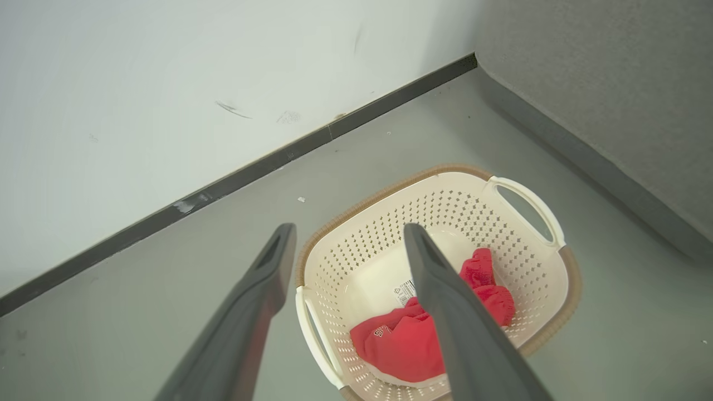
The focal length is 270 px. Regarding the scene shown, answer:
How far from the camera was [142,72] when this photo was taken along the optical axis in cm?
37.2

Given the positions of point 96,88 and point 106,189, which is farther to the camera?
point 106,189

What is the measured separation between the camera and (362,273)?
0.46 metres

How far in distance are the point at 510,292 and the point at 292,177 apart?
464 mm

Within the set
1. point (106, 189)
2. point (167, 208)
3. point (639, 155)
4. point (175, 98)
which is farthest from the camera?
point (167, 208)

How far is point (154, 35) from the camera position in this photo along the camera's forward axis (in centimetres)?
34.8

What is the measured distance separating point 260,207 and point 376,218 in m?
0.29

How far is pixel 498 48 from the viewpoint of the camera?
1.485 ft

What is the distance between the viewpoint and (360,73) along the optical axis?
21.39 inches

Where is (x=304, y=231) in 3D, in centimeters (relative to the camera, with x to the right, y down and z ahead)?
(-9.9, 7.6, 53.1)

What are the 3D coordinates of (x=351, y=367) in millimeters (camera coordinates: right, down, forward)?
(-4, 206, 315)

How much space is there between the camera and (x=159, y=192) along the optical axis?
1.750ft

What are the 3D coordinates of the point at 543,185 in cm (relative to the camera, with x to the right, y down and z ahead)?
(35.9, -1.6, 50.5)

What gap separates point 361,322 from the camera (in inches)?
16.24

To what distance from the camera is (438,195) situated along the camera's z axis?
0.41 m

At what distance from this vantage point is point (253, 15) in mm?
386

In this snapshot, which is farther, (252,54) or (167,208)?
(167,208)

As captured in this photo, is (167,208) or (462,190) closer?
(462,190)

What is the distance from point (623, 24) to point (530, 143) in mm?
286

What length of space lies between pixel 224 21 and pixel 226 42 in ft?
0.09

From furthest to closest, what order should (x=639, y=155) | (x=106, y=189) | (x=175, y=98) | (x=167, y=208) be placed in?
(x=167, y=208), (x=106, y=189), (x=175, y=98), (x=639, y=155)

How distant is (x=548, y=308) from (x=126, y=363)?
656 millimetres

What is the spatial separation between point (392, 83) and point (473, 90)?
0.22 metres
